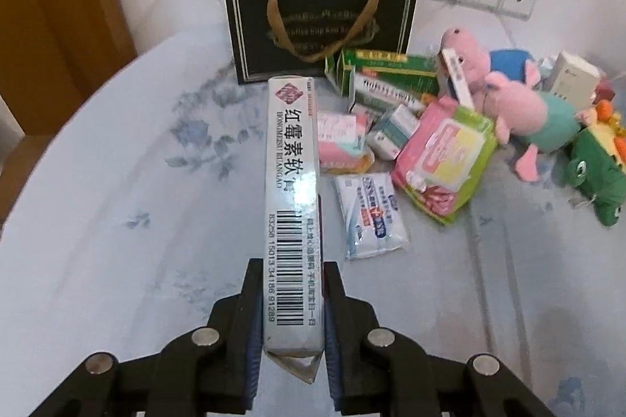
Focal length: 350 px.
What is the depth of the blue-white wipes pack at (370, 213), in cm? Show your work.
Actual span ≈ 6.4 cm
Opposite edges: (343, 218), (399, 209)
Apparent span = √((399 - 343)² + (218 - 209)²) = 57 px
Depth = focal length · actual span / apparent span = 350 · 6.4 / 57 = 39.3 cm
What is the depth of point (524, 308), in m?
0.309
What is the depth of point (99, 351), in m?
0.299
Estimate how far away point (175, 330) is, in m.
0.319
